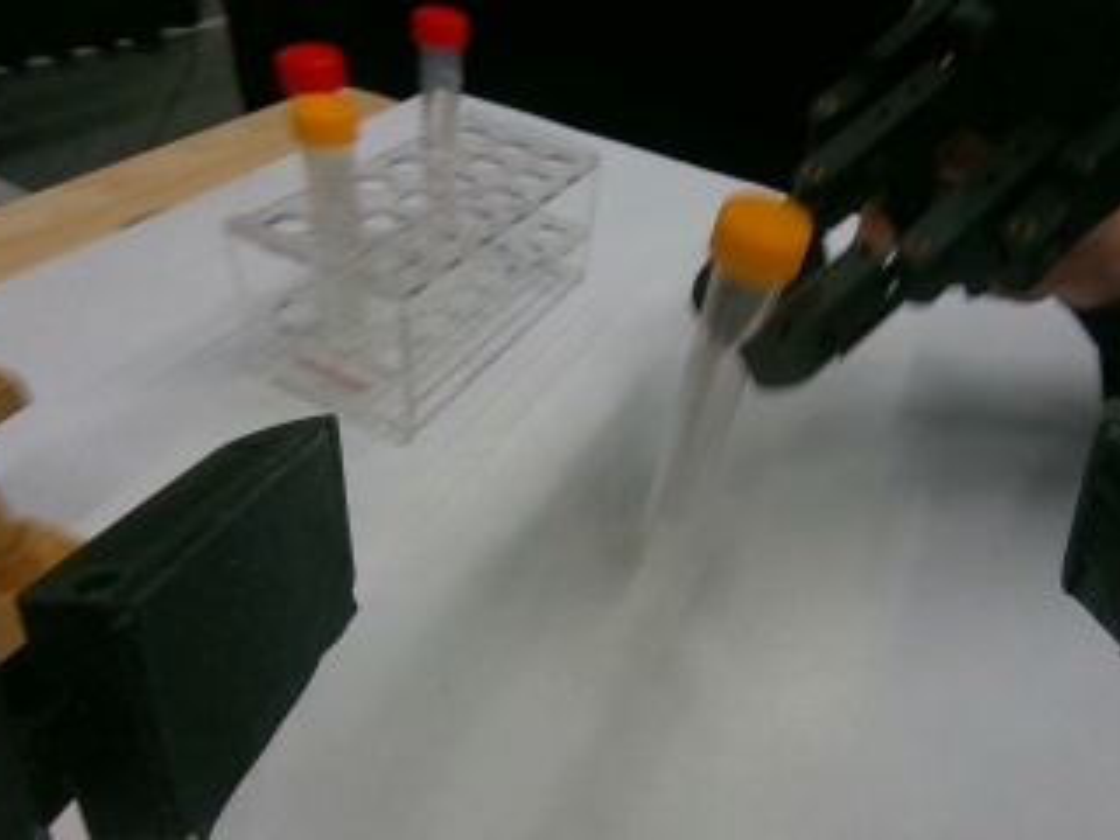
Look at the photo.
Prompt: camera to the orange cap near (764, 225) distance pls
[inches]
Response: 6.4 inches

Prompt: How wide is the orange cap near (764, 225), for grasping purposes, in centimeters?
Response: 2.1 centimeters

